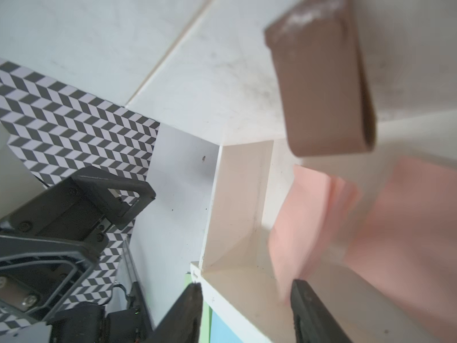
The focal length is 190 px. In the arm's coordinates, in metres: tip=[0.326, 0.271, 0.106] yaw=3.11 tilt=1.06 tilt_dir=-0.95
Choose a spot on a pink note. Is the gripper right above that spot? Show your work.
Pink note: pixel (421, 249)
Spot straight below the gripper: (282, 279)
Error right in the picture ≈ 0.063 m
Error up in the picture ≈ 0.018 m
Picture right, in the arm's axes = (cos(yaw), sin(yaw)) = (cos(3.11), sin(3.11)) = (-1.000, 0.032)
Picture up, in the arm's axes = (-sin(yaw), cos(yaw)) = (-0.032, -1.000)
Move = error right * picture right + error up * picture up = 0.063 * (-1.000, 0.032) + 0.018 * (-0.032, -1.000) = (-0.064, -0.016) m
Target = tip + move = (0.326, 0.271) + (-0.064, -0.016) = (0.262, 0.255) m
Distance to move = sqrt((-0.064)^2 + (-0.016)^2) = 0.066 m
Lined up (within 0.02 m)? 0.066 >= 0.02, so no
